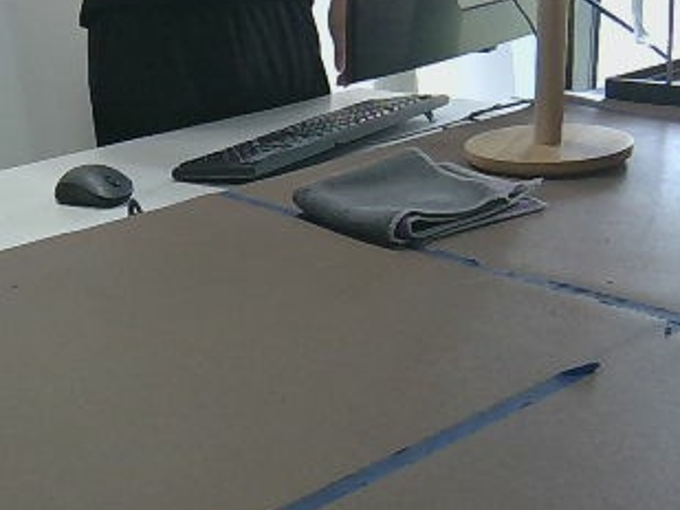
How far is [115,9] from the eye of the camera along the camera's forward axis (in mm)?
1613

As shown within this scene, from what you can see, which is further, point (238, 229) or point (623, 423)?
point (238, 229)

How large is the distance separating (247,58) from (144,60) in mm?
164

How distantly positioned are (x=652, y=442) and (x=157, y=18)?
1.34m

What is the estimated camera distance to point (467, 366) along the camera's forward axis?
0.49 m

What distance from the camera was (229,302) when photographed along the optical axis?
1.919 feet

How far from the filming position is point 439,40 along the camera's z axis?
3.902 ft

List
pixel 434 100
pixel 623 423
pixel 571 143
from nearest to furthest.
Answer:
pixel 623 423
pixel 571 143
pixel 434 100

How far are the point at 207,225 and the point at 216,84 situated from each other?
0.95 meters

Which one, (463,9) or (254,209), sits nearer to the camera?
(254,209)

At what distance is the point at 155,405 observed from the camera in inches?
18.12

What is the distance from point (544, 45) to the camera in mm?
833

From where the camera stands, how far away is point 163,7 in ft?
5.28

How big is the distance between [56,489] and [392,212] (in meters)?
0.34

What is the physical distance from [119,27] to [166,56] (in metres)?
0.09

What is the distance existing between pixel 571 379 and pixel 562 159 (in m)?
0.37

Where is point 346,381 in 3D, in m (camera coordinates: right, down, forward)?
(0.003, 0.059, 0.478)

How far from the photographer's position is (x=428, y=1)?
115.5 cm

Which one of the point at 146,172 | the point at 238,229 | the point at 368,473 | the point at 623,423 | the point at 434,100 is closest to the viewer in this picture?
the point at 368,473

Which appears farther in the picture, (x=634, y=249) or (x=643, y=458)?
(x=634, y=249)

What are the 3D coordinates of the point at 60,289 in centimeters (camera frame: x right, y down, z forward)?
(-17.4, 2.0, 62.5)

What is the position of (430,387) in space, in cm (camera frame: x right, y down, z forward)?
(4.1, 6.0, 46.7)

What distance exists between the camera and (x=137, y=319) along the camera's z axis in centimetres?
56.5
